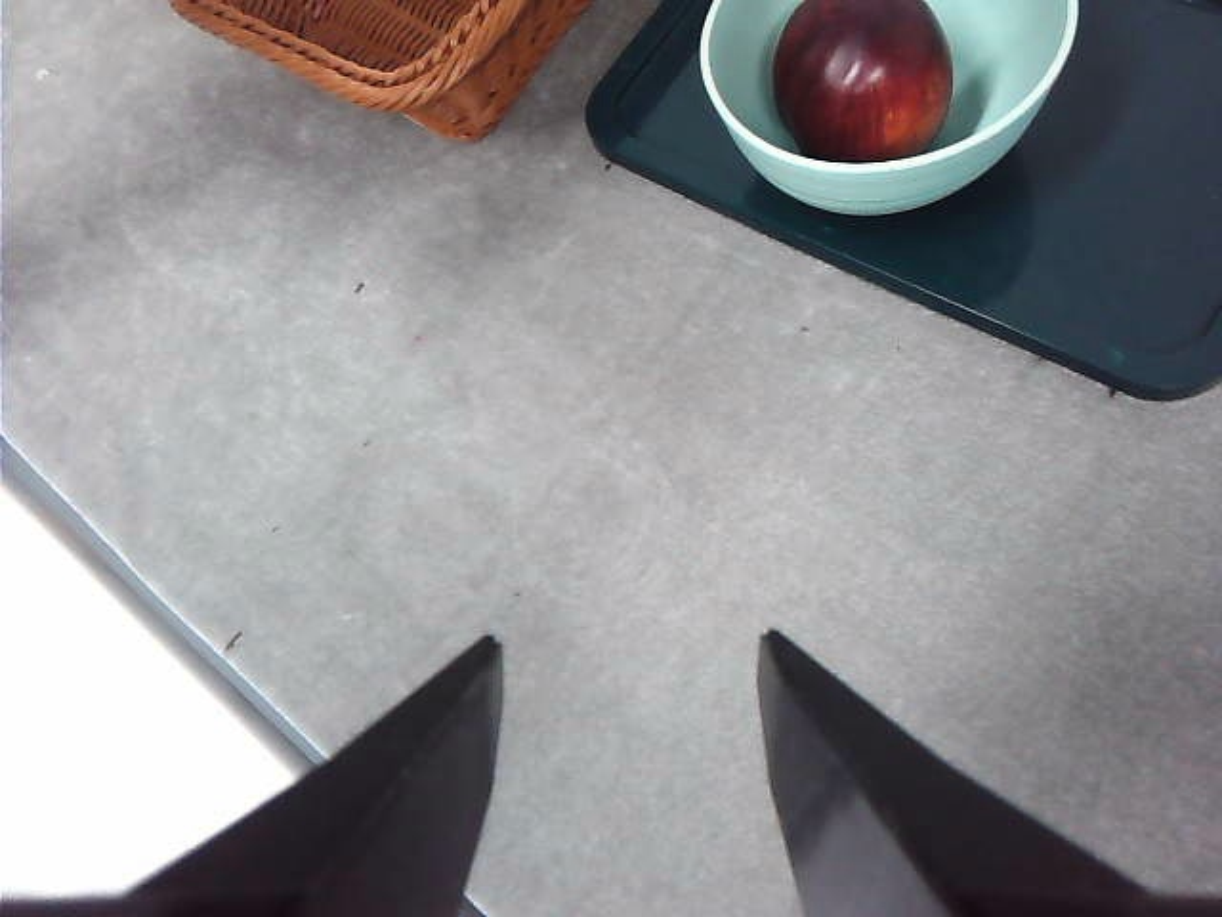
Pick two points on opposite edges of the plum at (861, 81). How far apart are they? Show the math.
Actual size: about 5.9 cm
Opposite edges: (774, 81), (951, 81)
Size in pixels = 951 - 774 = 177 px
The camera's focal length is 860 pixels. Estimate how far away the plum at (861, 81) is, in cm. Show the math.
Distance from the camera = focal length * actual size / size in pixels = 860 * 5.9 / 177 = 28.7 cm
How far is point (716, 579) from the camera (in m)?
0.294
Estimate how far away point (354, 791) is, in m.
0.081
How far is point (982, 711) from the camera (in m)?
0.259
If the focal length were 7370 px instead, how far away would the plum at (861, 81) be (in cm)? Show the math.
Distance from the camera = focal length * actual size / size in pixels = 7370 * 5.9 / 177 = 245.7 cm
